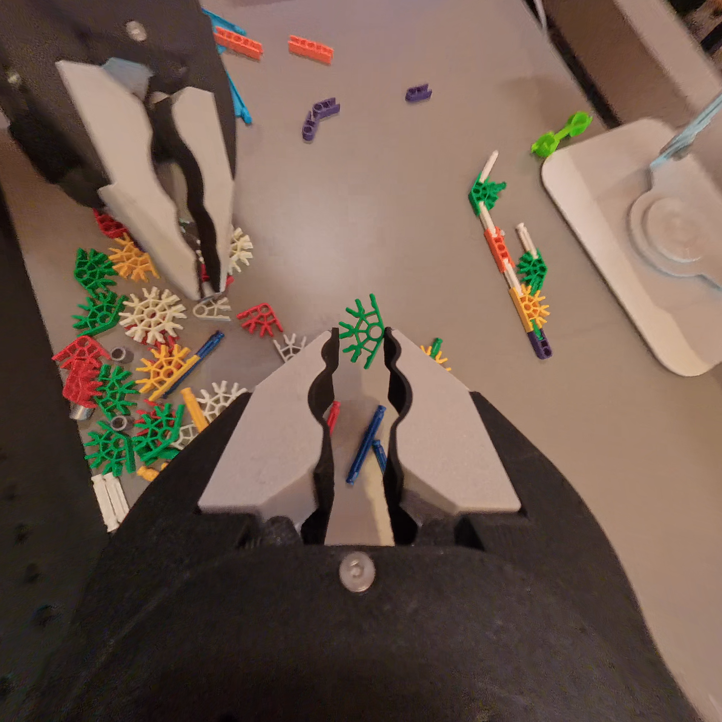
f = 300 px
Between the spot at (x=595, y=98) and the spot at (x=158, y=275), the one that lies farther from the camera is the spot at (x=595, y=98).
In the real scene, the spot at (x=158, y=275) and the spot at (x=710, y=550) are separated by 44 cm, point to point.
A straight line from the spot at (x=375, y=593) to the spot at (x=109, y=351) would be 23 cm long.
The camera sees the spot at (x=710, y=550) at a depth of 22 cm.
The camera sees the spot at (x=18, y=378) at a depth of 18 cm.
The spot at (x=312, y=261) lies at roughly 23 cm from the camera.
Taking depth into account, the spot at (x=312, y=261) and the spot at (x=18, y=378) are 19 cm apart.
